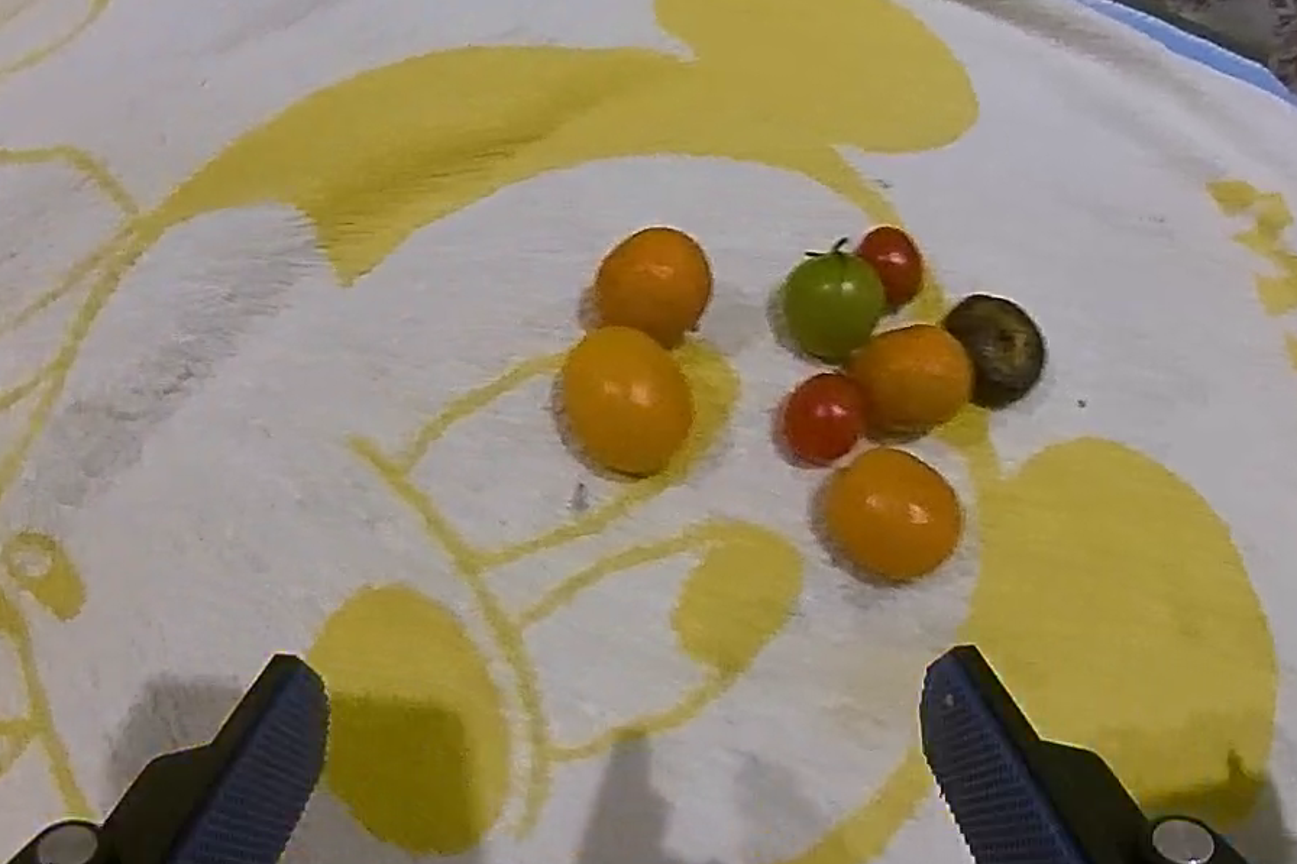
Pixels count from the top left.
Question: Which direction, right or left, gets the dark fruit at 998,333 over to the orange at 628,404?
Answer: Left

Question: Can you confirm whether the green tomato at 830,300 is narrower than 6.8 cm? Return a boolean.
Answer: True

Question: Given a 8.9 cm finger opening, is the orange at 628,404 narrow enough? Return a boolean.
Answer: True

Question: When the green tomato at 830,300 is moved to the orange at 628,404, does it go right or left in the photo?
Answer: Left

